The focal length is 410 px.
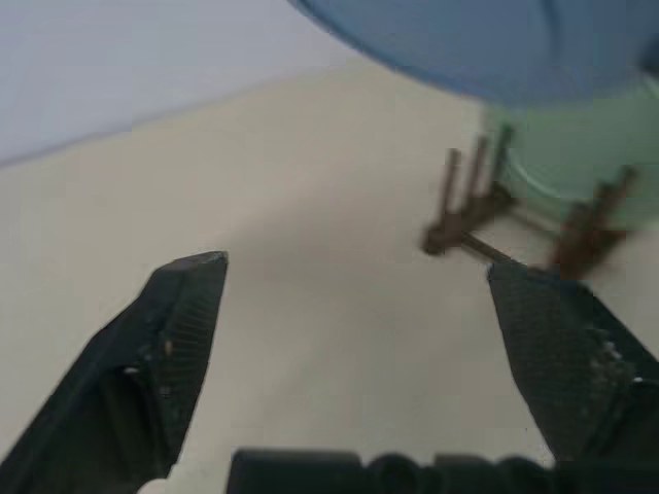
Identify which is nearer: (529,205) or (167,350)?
(167,350)

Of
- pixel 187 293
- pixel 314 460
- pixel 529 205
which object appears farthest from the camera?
pixel 529 205

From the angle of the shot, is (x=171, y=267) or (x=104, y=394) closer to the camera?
(x=104, y=394)

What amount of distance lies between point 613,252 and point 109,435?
391mm

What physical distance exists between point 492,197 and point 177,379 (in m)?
0.358

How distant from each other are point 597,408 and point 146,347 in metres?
0.073

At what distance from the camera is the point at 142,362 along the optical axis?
6.0cm

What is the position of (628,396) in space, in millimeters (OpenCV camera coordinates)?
(45, 22, 60)

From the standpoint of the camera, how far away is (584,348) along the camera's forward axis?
0.223 ft

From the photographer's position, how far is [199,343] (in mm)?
80

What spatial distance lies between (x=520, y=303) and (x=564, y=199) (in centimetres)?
30.4

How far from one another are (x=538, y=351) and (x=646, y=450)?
2.3cm

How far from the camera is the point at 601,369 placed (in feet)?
0.211

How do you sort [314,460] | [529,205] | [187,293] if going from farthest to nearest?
[529,205], [187,293], [314,460]

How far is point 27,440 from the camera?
0.054m

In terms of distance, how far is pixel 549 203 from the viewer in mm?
357

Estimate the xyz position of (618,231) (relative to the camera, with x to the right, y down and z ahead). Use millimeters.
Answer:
(234, -15, 323)

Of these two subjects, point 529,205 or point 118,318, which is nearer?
point 118,318

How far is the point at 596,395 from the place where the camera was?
6.5 cm

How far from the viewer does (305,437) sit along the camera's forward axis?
0.238 metres

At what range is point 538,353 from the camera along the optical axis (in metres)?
0.081

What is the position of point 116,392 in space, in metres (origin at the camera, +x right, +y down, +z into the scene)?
(-0.032, 0.021, 0.060)

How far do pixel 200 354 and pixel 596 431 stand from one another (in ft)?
0.233
